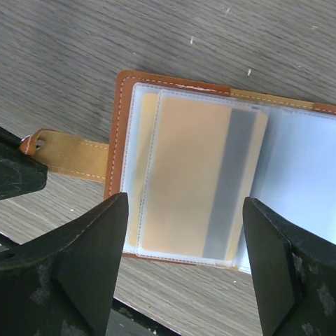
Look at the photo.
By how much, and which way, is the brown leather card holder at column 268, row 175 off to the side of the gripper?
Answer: Probably 44 mm right.
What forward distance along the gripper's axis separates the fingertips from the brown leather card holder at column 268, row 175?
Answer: It's 16 mm.
